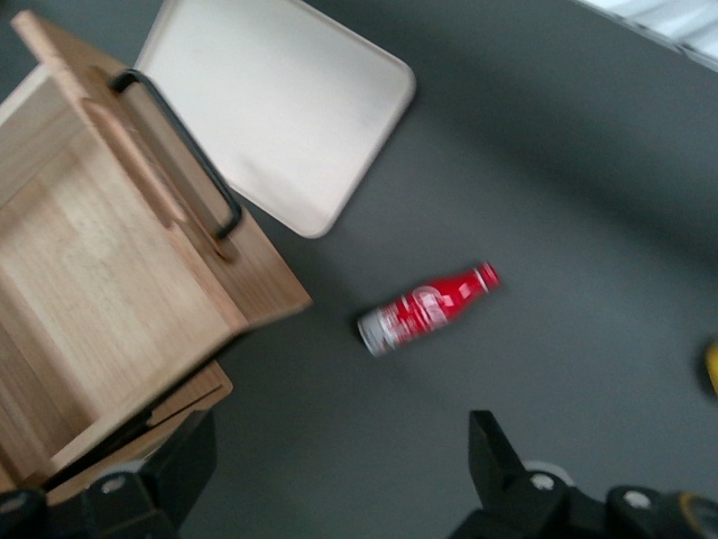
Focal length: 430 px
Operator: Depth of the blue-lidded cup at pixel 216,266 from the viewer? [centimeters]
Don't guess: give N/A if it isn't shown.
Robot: N/A
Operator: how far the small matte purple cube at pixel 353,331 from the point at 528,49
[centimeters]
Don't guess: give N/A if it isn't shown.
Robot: N/A
